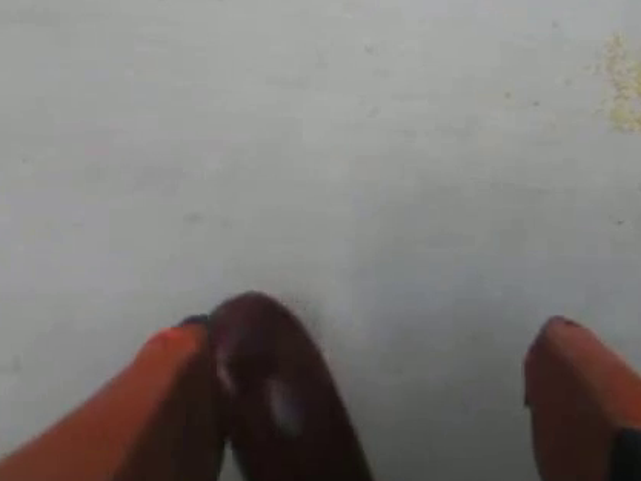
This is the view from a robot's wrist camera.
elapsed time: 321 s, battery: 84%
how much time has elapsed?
321 seconds have elapsed.
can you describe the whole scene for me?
two reddish-orange gripper fingers reach in from the bottom of the view over a pale grey, slightly marked surface. a dark reddish-brown, shiny object with a rounded end sits beside the left finger. there's also a patch of yellowish specks near the top right.
Is the camera closer to pixel (340, 208) than to pixel (31, 19)?
nope
Can you tell how far the spot located at (280, 420) is from the camera?
The camera is 121 millimetres from the spot located at (280, 420).
Need depth of pixel (603, 212) from the camera.
197 millimetres, roughly.
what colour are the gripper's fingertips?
they're a reddish orange.
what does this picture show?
it's a blurry close-up of a gripper over a pale grey surface, with a dark, shiny, rounded object beside its left finger.
